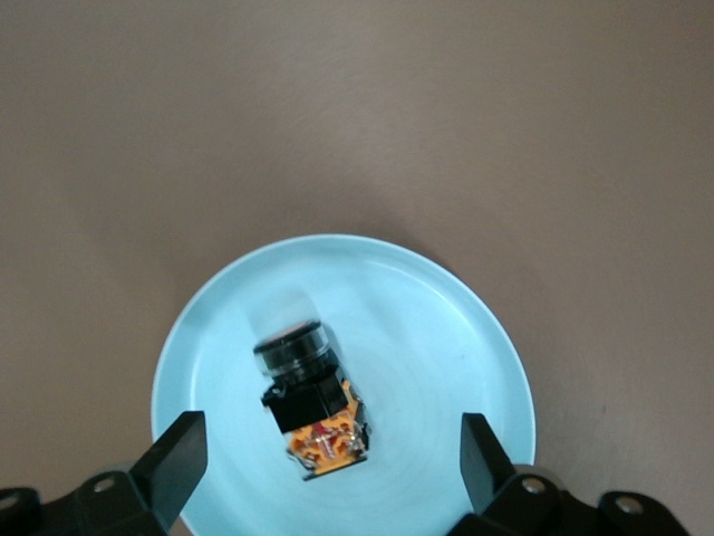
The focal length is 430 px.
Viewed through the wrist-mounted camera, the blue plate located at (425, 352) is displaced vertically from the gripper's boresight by 20 millimetres up.
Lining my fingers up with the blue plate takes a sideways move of 42 millimetres right.
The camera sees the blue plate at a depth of 210 millimetres.
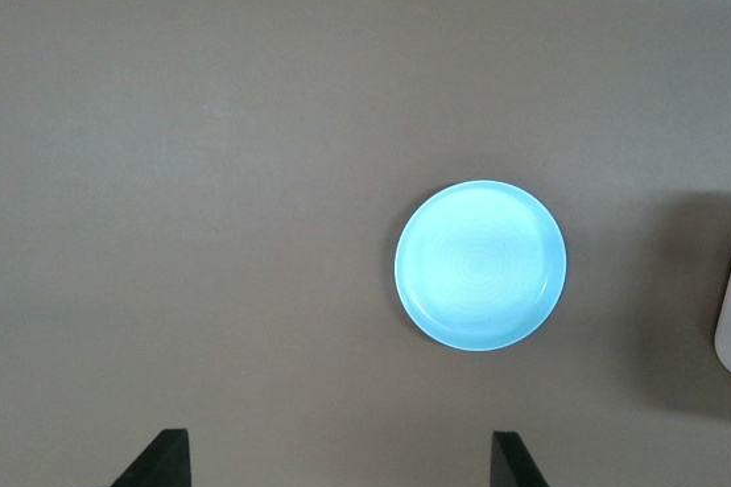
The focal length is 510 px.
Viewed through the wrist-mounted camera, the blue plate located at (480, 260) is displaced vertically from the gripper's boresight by 34 millimetres up.
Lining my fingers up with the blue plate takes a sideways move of 129 millimetres right.
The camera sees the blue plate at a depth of 561 millimetres.
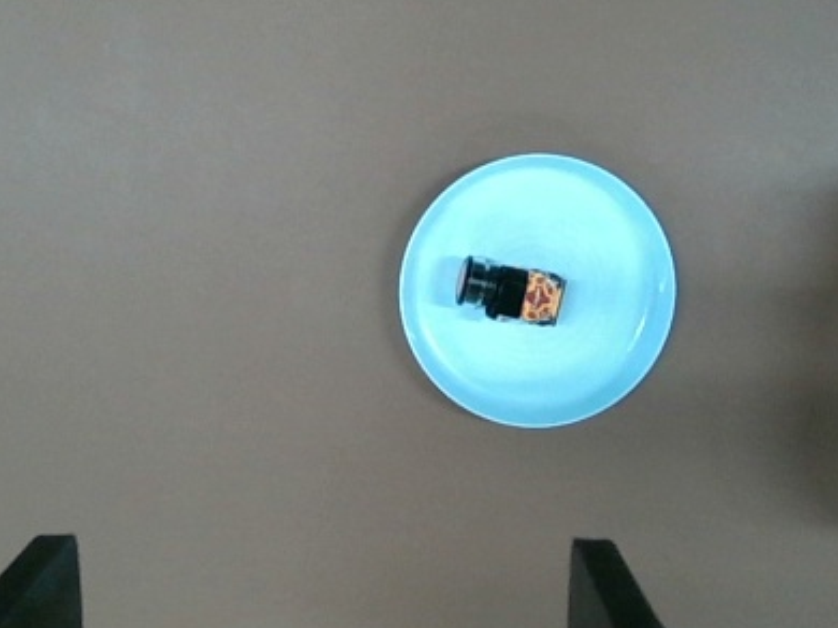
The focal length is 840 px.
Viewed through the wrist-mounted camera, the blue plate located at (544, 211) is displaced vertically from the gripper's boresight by 66 millimetres up.
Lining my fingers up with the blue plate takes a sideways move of 124 millimetres right.
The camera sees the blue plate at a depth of 566 millimetres.
